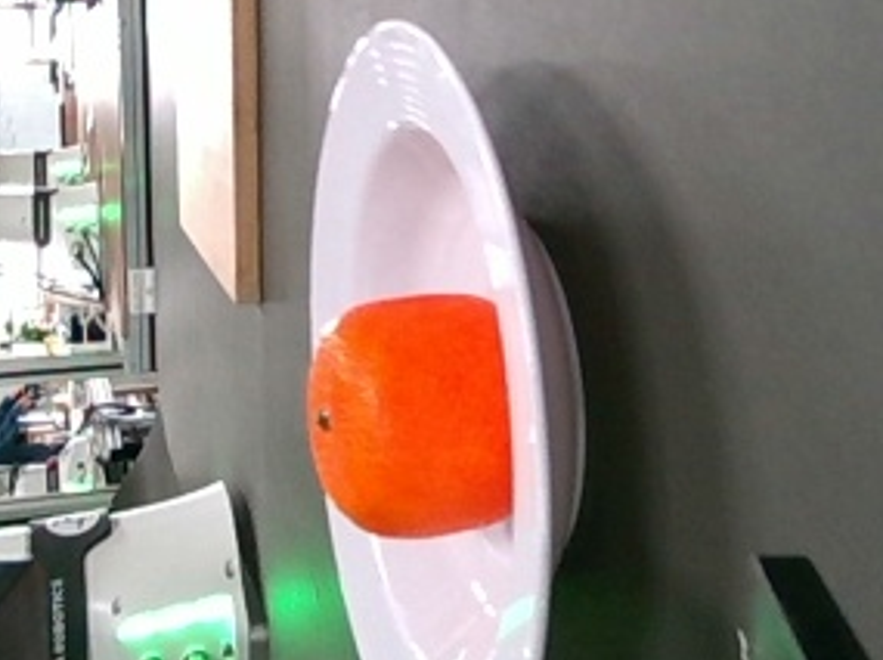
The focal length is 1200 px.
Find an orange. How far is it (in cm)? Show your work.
Position in the image: (404, 395)
Edges: (396, 297), (420, 535)
Size in the image = sqrt((420 - 396)^2 + (535 - 297)^2) = 239 px
True size: about 6.3 cm
Depth = focal length * true size / size in the image = 1200 * 6.3 / 239 = 31.6 cm
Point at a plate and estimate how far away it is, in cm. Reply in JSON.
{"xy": [413, 209], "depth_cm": 39.0}
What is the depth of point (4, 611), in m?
0.14
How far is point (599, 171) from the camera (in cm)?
29.9
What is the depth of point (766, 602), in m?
0.14
